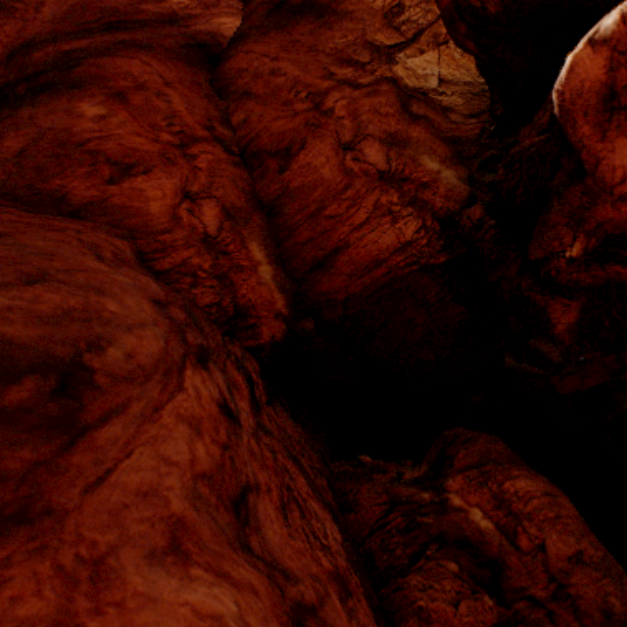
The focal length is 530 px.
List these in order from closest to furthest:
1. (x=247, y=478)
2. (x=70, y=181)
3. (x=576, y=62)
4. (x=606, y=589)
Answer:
(x=576, y=62), (x=247, y=478), (x=606, y=589), (x=70, y=181)

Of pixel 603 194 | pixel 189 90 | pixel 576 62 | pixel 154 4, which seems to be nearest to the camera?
pixel 576 62

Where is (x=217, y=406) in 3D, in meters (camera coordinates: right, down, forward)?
(-1.75, 1.67, 10.95)

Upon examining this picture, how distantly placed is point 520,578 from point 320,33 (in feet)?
51.8

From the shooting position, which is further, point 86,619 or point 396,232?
point 396,232

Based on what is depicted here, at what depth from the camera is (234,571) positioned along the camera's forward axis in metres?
8.95

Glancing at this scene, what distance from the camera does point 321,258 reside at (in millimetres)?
15842

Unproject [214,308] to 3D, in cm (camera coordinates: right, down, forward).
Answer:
(-255, -25, 1484)

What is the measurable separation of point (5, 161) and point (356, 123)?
940 centimetres

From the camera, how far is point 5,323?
32.4 feet

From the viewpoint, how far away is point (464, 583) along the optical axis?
12.2 m

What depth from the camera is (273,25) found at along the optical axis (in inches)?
635

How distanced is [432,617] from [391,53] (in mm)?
15532

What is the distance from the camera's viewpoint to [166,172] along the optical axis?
14536 mm

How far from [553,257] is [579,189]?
1626 mm

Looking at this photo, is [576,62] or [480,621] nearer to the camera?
[576,62]

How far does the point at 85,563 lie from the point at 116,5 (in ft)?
50.9

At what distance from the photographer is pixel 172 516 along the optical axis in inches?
356

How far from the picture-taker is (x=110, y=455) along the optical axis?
927 cm

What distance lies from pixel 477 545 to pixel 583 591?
231 cm

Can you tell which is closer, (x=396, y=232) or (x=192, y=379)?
(x=192, y=379)

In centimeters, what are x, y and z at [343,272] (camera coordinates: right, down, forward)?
(94, -130, 1578)

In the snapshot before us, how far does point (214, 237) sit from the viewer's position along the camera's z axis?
14974 millimetres
